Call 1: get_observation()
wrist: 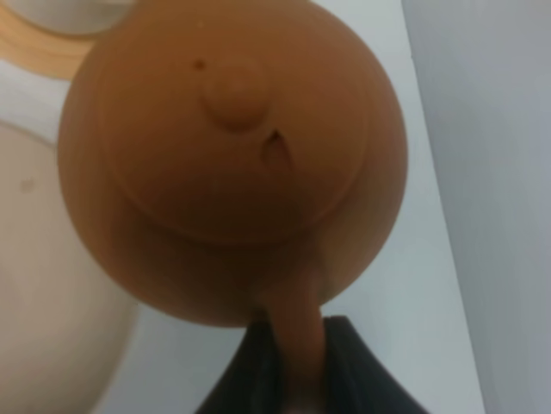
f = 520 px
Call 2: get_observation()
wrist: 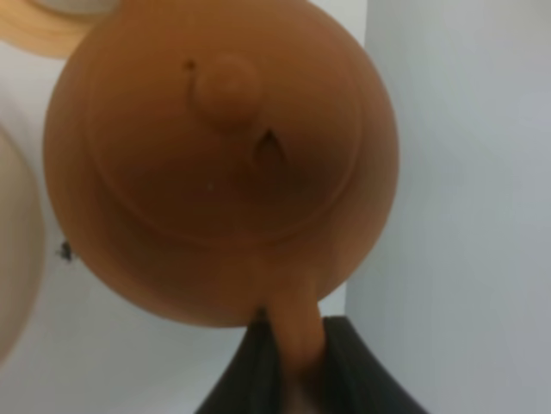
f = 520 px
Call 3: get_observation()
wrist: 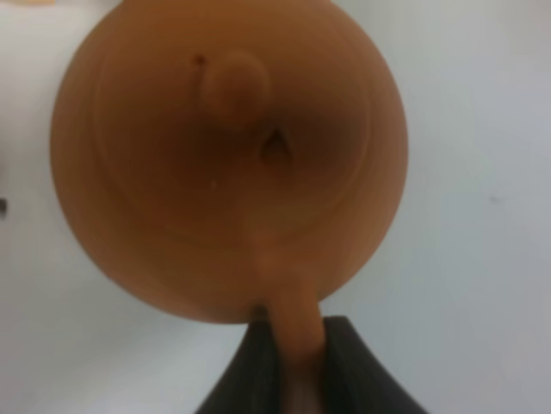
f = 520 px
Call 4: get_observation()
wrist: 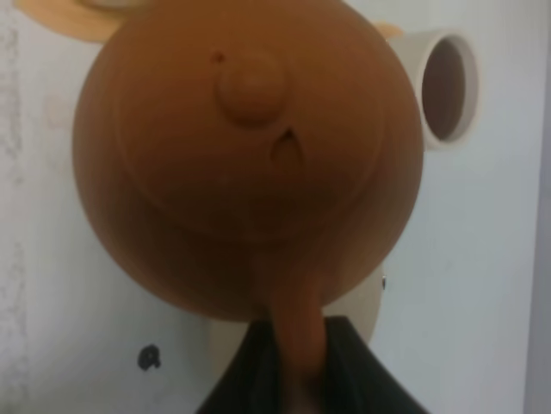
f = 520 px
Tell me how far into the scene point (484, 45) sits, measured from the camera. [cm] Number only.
33.6

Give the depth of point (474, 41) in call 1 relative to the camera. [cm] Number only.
31.8

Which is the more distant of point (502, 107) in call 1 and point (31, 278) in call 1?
point (502, 107) in call 1

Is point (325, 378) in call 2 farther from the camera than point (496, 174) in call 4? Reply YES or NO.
NO

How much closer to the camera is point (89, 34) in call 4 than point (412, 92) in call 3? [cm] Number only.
13.7

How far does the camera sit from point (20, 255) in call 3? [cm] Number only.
18.3

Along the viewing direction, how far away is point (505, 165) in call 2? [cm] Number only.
30.8

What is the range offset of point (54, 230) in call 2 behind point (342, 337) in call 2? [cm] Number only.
7.3

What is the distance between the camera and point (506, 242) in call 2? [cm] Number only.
31.5

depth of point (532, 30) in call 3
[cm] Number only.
28.7

